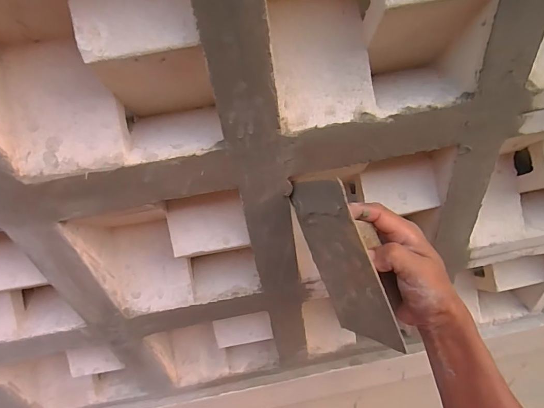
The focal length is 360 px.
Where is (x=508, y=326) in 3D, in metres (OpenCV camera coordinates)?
(0.374, 0.194, 0.566)

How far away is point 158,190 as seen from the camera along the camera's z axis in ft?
1.03

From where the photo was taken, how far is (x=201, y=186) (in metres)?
0.32

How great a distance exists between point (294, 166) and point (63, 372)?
1.604 feet

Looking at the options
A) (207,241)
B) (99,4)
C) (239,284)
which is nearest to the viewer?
(99,4)

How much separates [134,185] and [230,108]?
10.6 centimetres

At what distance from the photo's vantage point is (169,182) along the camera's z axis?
30.9 centimetres

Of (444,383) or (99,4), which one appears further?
(444,383)

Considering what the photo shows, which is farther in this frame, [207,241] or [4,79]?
[207,241]

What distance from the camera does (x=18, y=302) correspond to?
17.06 inches

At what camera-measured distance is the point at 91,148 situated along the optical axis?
290 mm

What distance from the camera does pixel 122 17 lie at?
0.24 meters

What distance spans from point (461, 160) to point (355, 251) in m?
0.14

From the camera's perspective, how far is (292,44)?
0.29 metres

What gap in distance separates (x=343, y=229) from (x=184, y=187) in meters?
0.14

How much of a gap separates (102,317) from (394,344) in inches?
12.25

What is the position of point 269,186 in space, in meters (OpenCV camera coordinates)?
(-0.002, -0.015, 0.324)

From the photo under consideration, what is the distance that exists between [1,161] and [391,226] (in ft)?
1.03

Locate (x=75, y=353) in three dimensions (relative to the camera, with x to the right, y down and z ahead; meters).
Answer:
(-0.263, 0.201, 0.496)

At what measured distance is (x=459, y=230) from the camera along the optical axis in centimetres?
39.5

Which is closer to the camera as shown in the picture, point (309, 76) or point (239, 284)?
point (309, 76)

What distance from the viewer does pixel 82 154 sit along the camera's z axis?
0.952 ft

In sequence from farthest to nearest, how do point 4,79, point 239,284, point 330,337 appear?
point 330,337 → point 239,284 → point 4,79
